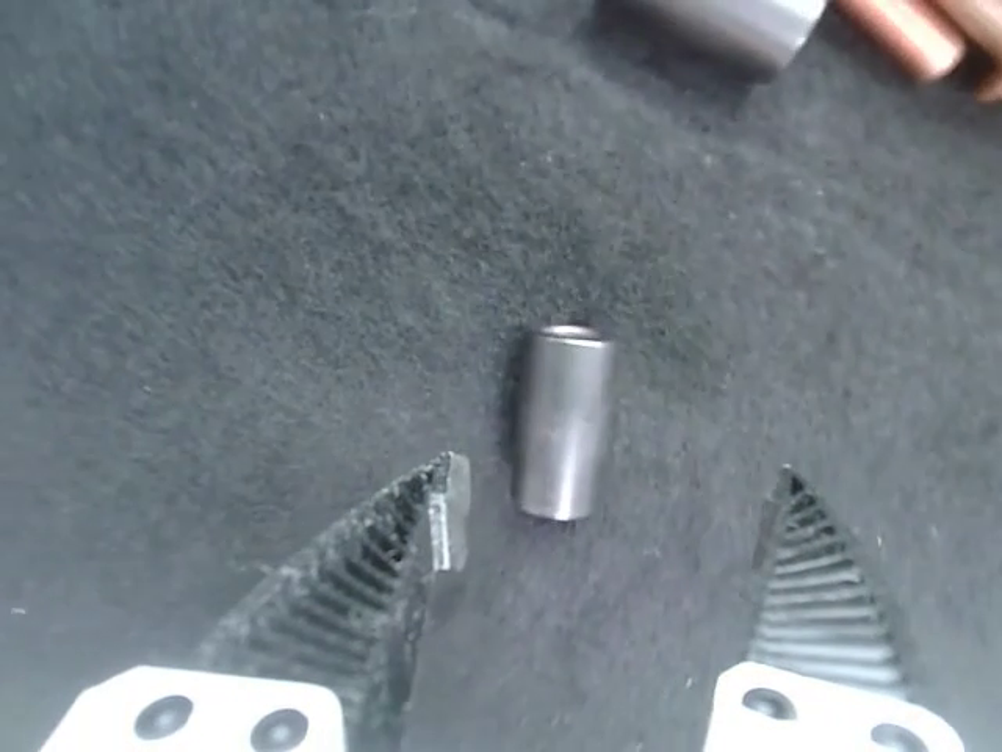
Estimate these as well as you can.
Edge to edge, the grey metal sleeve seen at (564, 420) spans 1.9 cm.
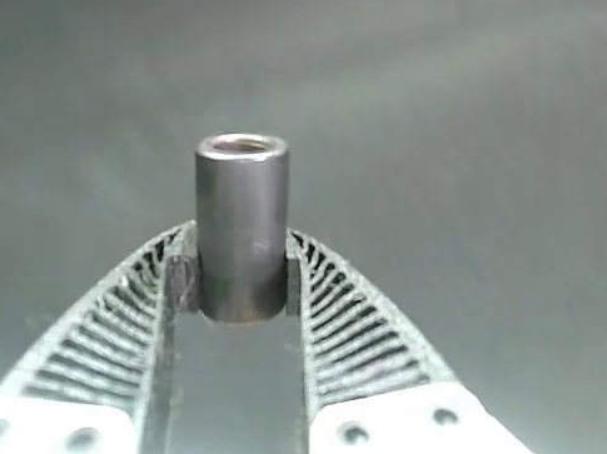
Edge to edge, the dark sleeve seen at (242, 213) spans 1.9 cm.
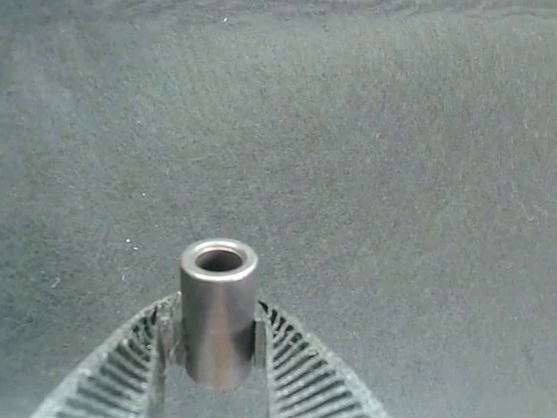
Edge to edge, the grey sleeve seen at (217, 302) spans 1.8 cm.
